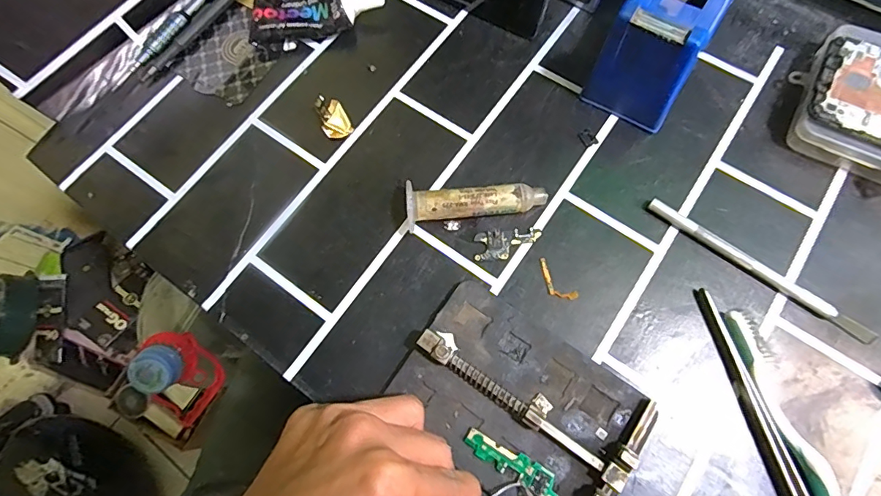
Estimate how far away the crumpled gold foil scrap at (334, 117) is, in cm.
33.3
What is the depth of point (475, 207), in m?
0.291
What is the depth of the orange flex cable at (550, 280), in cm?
29.0
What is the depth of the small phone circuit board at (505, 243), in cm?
30.0
